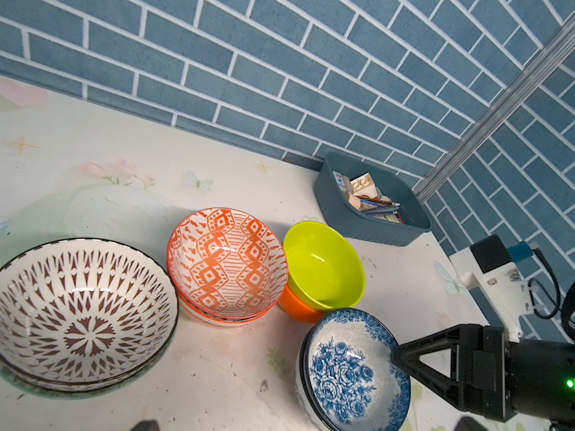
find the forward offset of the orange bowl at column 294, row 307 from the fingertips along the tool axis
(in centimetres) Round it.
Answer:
22
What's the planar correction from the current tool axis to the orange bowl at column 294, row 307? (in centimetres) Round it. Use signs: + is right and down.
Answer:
[-1, 12]
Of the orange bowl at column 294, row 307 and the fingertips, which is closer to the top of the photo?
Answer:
the orange bowl at column 294, row 307
